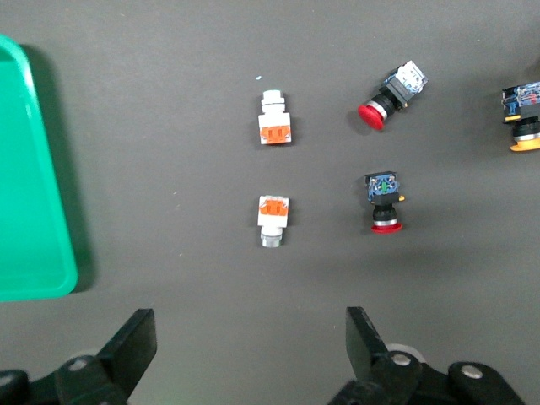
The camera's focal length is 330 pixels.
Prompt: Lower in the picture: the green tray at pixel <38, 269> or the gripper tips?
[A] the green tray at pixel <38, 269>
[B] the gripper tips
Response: B

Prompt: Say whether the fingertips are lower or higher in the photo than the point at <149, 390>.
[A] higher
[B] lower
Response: A

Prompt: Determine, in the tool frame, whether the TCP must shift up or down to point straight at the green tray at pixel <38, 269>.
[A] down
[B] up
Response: A

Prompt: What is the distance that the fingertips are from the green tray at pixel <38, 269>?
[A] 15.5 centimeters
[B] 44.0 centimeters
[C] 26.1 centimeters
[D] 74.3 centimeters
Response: B

